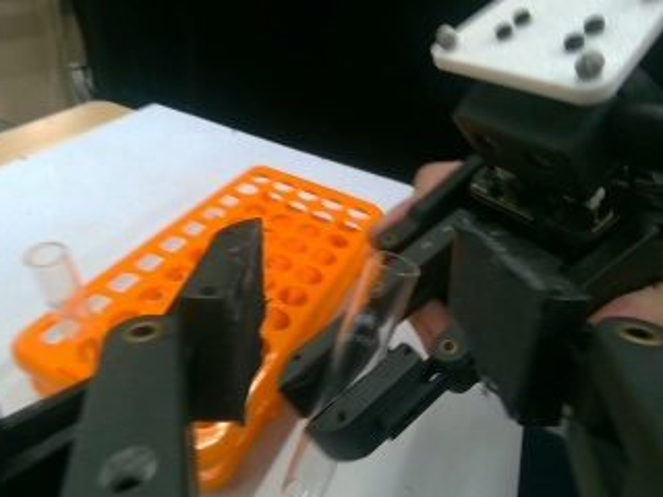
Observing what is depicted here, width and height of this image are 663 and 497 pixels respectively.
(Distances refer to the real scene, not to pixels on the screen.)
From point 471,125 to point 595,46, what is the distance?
0.123ft

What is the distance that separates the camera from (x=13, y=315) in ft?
0.935

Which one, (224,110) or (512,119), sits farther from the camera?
(224,110)

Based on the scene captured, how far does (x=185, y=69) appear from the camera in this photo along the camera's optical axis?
1.325 m

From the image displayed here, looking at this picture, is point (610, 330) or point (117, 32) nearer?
point (610, 330)

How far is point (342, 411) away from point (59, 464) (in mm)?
77

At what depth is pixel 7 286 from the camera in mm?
303

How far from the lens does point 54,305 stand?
184 mm

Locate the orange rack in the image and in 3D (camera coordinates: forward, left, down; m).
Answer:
(289, 249), at (0.312, 0.030, 0.001)

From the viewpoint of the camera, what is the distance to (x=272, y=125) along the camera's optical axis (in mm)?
1252

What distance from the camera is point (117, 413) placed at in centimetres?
5.3

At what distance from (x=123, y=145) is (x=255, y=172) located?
7.83 inches

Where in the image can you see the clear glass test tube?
[361,342]

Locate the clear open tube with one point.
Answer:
(52, 272)

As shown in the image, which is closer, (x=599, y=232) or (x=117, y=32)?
(x=599, y=232)

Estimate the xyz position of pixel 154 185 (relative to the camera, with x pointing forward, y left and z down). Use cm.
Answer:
(43.2, 17.3, -6.2)

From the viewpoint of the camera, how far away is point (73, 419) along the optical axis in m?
0.066

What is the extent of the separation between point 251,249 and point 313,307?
0.178 m

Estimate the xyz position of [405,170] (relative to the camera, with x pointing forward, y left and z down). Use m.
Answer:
(1.112, -0.179, -0.190)

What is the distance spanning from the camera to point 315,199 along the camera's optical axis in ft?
1.210
